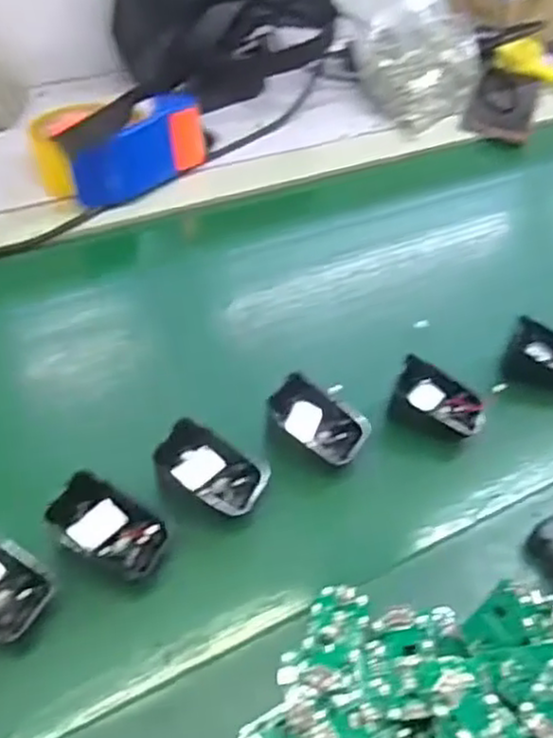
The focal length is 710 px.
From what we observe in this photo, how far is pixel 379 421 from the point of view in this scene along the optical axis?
1.724ft

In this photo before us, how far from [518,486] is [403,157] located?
45.2 cm

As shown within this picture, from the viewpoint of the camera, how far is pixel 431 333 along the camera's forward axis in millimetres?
602

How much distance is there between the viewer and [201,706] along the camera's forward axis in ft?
1.248

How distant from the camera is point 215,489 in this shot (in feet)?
1.500

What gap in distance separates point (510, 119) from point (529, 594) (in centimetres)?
74.8

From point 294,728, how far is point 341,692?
0.031 meters

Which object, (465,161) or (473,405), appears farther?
(465,161)

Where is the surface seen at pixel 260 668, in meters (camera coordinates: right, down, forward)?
(-0.008, 0.166, 0.389)

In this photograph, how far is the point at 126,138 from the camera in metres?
0.668

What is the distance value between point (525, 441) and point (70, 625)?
34.8 centimetres

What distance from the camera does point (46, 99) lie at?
81.6cm

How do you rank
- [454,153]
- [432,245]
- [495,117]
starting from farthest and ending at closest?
[495,117], [454,153], [432,245]

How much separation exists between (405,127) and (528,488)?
48.0 cm

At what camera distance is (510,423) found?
0.538 metres

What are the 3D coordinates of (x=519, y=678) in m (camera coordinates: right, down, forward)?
(0.130, 0.166, 0.371)

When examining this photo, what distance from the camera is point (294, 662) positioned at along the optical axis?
38.7 centimetres

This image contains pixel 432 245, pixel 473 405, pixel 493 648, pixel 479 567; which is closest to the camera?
pixel 493 648

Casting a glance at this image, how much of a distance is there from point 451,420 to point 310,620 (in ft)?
0.586

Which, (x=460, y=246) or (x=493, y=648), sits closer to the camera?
(x=493, y=648)

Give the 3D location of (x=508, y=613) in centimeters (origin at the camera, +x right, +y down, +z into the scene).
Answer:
(13.8, 14.5, 41.2)

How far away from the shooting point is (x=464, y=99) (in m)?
0.868

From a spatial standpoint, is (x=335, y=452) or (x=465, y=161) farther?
(x=465, y=161)
